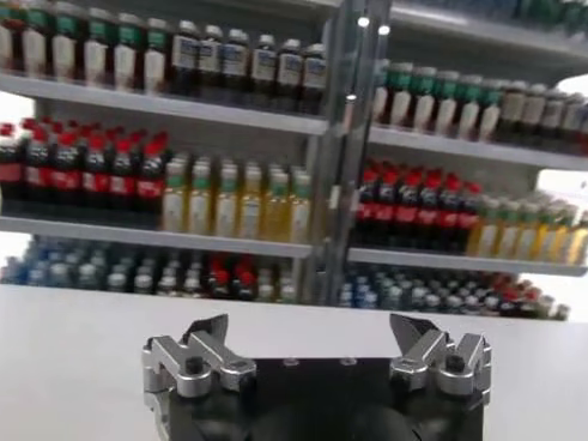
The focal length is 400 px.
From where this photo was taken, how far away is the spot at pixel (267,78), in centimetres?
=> 109.4 cm
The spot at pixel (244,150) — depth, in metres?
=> 1.418 m
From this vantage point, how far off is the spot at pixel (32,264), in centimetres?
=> 114.1 cm
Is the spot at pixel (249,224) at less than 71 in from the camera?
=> yes
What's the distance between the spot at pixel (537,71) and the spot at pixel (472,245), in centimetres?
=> 78.9 cm
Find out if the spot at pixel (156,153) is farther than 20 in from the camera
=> yes
